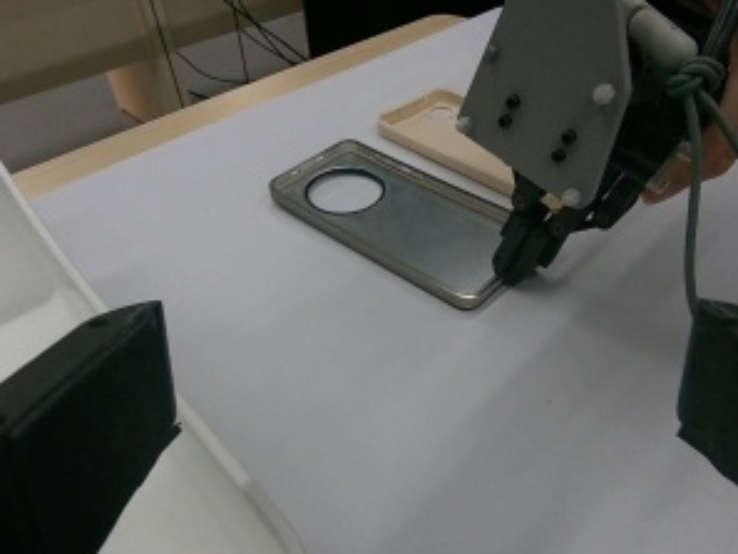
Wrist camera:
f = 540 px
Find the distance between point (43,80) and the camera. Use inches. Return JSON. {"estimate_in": 58.3}
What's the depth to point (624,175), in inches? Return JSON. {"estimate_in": 8.5}
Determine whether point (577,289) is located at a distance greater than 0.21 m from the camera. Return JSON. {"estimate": true}
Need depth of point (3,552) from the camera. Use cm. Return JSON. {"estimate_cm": 5.9}
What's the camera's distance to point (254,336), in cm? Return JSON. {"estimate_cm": 26.8}
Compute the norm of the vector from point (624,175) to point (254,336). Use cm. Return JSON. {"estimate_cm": 18.3}
